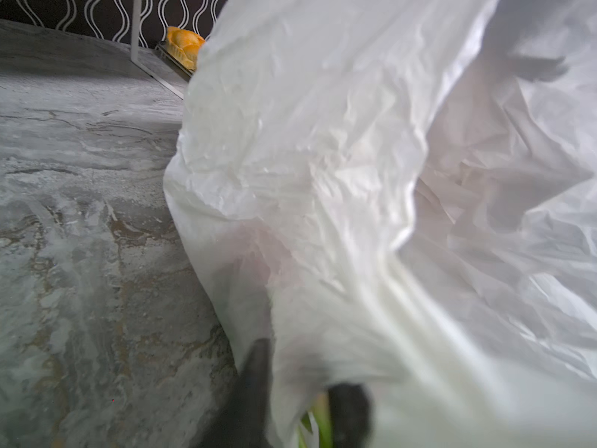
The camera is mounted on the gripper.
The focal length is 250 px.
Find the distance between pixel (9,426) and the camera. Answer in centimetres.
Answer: Approx. 11.2 cm
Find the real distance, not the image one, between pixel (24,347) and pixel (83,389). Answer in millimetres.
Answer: Approx. 36 mm
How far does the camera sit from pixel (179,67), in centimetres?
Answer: Approx. 46.0 cm
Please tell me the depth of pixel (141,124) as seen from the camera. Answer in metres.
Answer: Approx. 0.295 m
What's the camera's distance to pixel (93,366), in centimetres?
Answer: Approx. 13.7 cm
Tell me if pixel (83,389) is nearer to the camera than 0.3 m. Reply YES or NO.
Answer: YES
